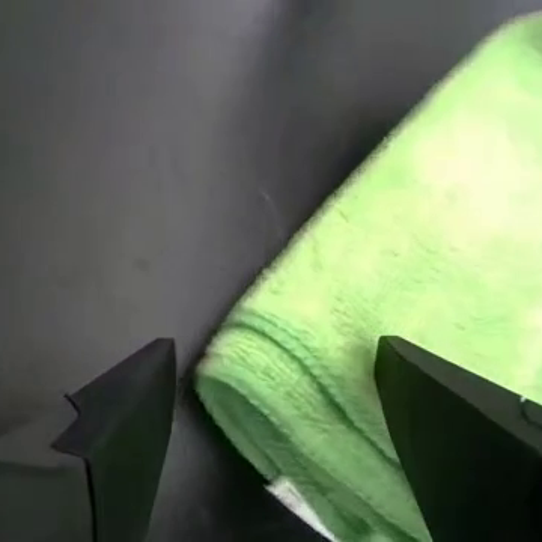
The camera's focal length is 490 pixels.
How far in front of the end effector tip, along its axis, is the green towel @ (455, 255)?
Answer:
Around 2.5 centimeters.
How far apart sideways are the gripper tips and the green towel @ (455, 255), and in what direction?
Answer:
4.8 centimeters to the right.
my fingertips and the small white tag @ (280, 488): how far apart?
Answer:
Around 3.2 centimeters.
